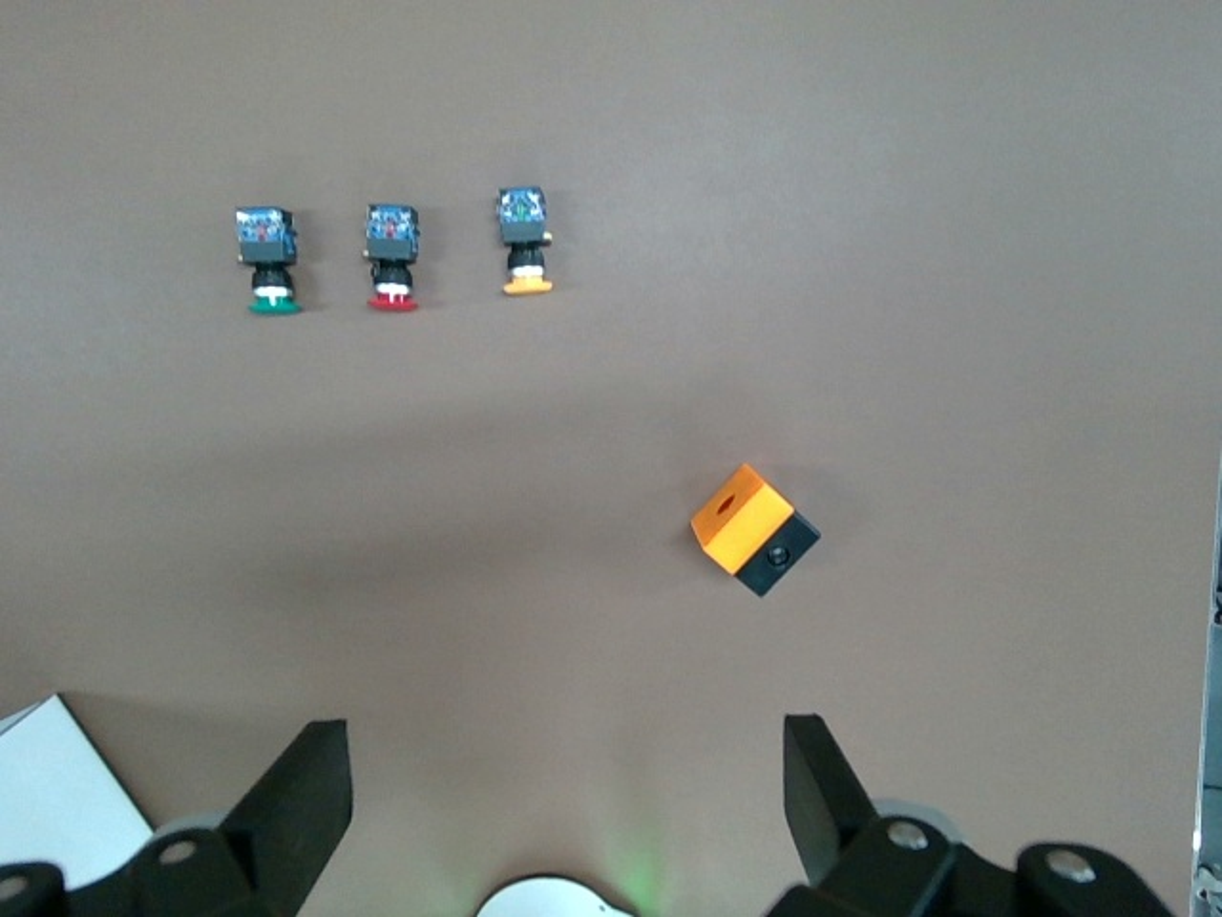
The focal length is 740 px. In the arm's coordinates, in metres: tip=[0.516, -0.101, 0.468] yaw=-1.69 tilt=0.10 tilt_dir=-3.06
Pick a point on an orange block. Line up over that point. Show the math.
Orange block: pixel (755, 533)
Where the gripper would land: (586, 415)
Offset right in the picture ≈ 0.131 m
Offset up in the picture ≈ -0.085 m
Picture right, in the arm's axes = (cos(yaw), sin(yaw)) = (cos(-1.69), sin(-1.69)) = (-0.119, -0.993)
Picture up, in the arm's axes = (-sin(yaw), cos(yaw)) = (0.993, -0.119)
Move = offset right · picture right + offset up · picture up = 0.131 · (-0.119, -0.993) + (-0.085) · (0.993, -0.119) = (-0.100, -0.120) m
Target = tip + move = (0.516, -0.101) + (-0.100, -0.120) = (0.416, -0.221) m
Distance to move = √((-0.100)² + (-0.120)²) = 0.156 m
Lined up before the move (within 0.02 m)? 0.156 ≥ 0.02, so no
